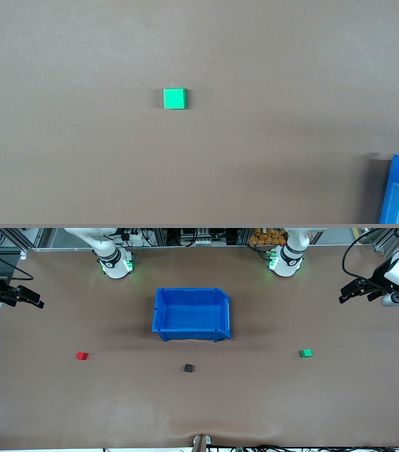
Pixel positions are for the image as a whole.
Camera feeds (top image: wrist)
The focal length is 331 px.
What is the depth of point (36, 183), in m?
0.649
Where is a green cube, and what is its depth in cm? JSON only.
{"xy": [174, 99], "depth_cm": 57.4}
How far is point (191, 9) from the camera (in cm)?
57.9
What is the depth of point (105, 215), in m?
0.659
